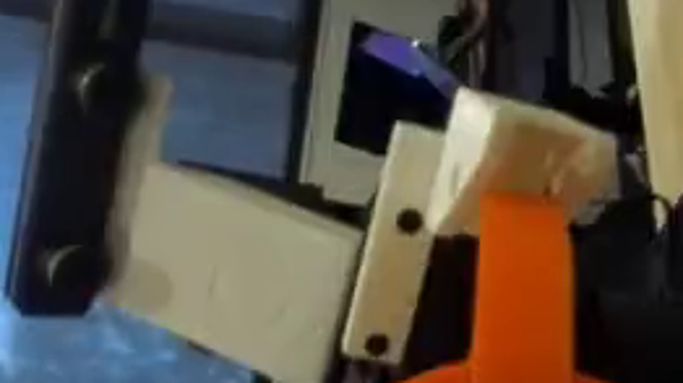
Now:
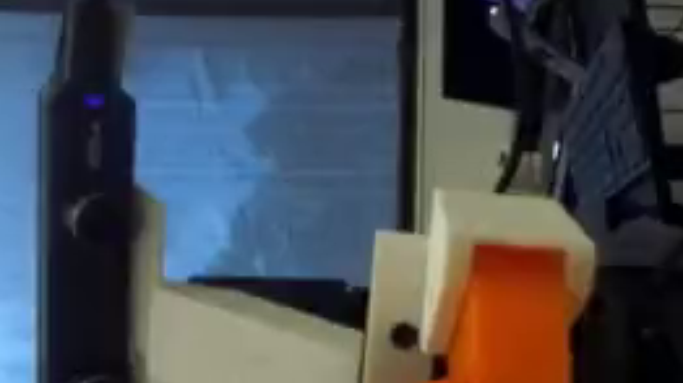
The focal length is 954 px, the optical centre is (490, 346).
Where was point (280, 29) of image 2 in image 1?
[173, 52]
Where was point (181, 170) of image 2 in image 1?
hidden
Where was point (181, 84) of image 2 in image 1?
hidden
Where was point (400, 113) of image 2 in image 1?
[285, 153]
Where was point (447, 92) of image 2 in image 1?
[339, 136]
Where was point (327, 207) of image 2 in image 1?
hidden
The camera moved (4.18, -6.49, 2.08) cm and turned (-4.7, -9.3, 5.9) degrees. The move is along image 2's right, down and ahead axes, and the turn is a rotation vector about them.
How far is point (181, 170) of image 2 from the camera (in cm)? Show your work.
In image 1: hidden, so can't triangulate
Estimated depth ≈ 211.0 cm
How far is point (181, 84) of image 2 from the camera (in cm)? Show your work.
In image 1: hidden, so can't triangulate
Estimated depth ≈ 216.4 cm
